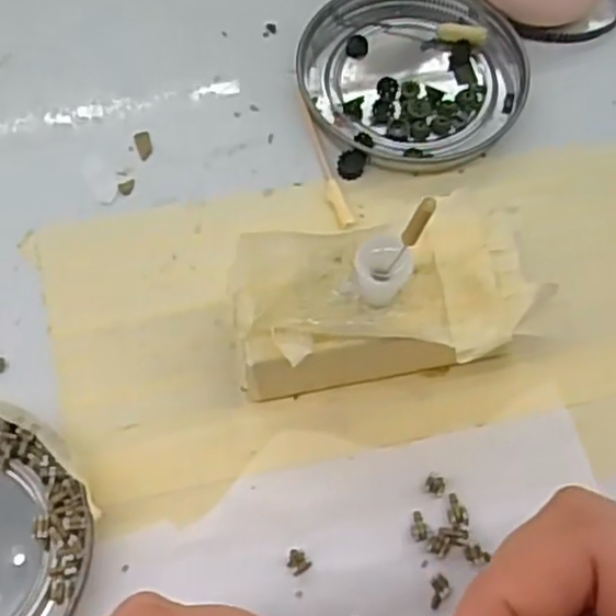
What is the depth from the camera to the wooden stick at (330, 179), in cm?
26.7
